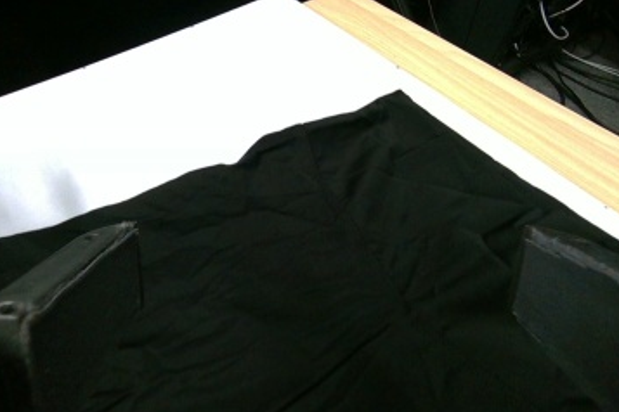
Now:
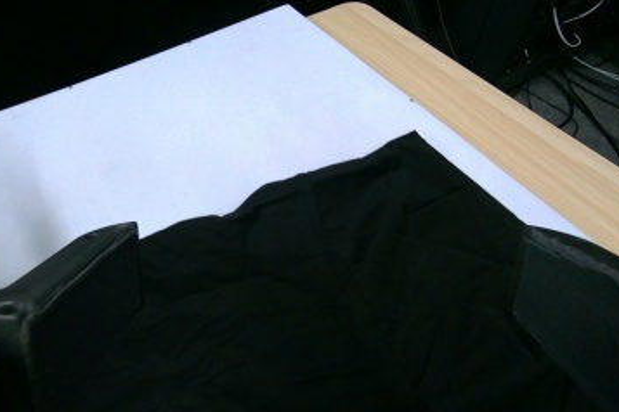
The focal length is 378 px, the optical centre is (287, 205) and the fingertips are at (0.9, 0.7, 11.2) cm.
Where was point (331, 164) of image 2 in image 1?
[324, 117]
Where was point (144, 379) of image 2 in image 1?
[161, 299]
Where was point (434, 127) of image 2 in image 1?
[418, 87]
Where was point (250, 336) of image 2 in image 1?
[255, 259]
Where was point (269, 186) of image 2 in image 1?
[268, 136]
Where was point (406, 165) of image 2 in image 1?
[392, 118]
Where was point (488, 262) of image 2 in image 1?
[466, 195]
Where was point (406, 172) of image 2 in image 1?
[392, 123]
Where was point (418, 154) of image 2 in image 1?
[403, 109]
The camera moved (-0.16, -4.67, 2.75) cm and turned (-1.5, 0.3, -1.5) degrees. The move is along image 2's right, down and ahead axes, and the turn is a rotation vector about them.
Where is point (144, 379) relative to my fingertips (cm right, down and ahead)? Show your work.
In image 1: (161, 299)
Lens distortion: small
Without the rotation = (161, 299) rotated by (1.5, -0.3, 1.5) degrees = (157, 285)
Parallax in y = 285 - 379 = -94 px
Pixels from centre = 285 - 205 = 80 px
Depth = (focal length * move down - pixels from centre * move ahead) / parallax = (378 * (-4.67) - 80 * 2.75) / (-94) = (-1765.26 - 220) / (-94) = -1985.26 / (-94) = 21.1 cm
Right of the camera ~ -8.1 cm
Down from the camera ~ 9.9 cm
Offset = (right, down, depth) - fingertips = (-8.1, 9.9, 21.1) - (0.9, 0.7, 11.2) = (-9.0, 9.2, 9.9) cm
If I closed now, would that point be between the fingertips? no
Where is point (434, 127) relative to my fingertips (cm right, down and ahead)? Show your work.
In image 1: (418, 87)
Lens distortion: small
Without the rotation = (418, 87) rotated by (1.5, -0.3, 1.5) degrees = (420, 80)
Parallax in y = 80 - 127 = -47 px
Pixels from centre = 80 - 205 = -125 px
Depth = (focal length * move down - pixels from centre * move ahead) / parallax = (378 * (-4.67) - (-125) * 2.75) / (-47) = (-1765.26 - (-343.75)) / (-47) = -1421.51 / (-47) = 30.2 cm
Right of the camera = (x - centre x) * depth / focal length = (434 - 287) * 30.2 / 378 = 11.7 cm
Down from the camera = (y - centre y) * depth / focal length = (127 - 205) * 30.2 / 378 = -6.2 cm
Offset = (right, down, depth) - fingertips = (11.7, -6.2, 30.2) - (0.9, 0.7, 11.2) = (10.8, -6.9, 19.0) cm
If I closed now, would that point be between the fingertips? no
